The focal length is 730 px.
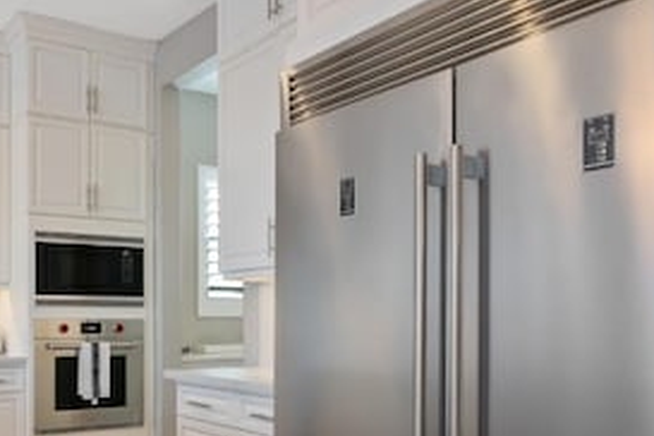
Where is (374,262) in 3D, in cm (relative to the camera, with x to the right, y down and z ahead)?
(12, 13, 207)

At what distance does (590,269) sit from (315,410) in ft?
2.99

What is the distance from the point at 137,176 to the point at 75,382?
1.37m

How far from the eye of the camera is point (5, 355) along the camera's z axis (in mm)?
4025

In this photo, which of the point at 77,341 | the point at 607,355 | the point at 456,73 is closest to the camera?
the point at 607,355

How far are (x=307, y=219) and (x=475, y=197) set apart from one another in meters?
0.60

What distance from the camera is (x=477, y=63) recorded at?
1.93m

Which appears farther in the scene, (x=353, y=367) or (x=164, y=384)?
(x=164, y=384)

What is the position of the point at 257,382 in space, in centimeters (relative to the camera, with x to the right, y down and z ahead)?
(-27, 63, 275)

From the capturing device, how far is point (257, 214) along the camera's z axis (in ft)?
10.3

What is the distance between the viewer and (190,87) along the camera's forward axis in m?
5.00

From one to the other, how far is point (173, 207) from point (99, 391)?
1.28 meters

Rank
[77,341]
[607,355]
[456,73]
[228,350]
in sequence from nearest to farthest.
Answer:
[607,355]
[456,73]
[77,341]
[228,350]

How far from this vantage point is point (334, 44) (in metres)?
2.42

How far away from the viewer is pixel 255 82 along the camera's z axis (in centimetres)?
330

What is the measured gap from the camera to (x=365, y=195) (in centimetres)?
214

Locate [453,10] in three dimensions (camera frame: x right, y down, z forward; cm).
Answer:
(30, -51, 206)

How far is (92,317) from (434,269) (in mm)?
2918

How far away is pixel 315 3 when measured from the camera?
8.57ft

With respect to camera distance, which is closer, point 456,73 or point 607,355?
point 607,355

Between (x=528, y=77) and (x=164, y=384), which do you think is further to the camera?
(x=164, y=384)

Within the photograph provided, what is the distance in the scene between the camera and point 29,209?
4.11m

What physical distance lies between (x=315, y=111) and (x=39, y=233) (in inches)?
93.6
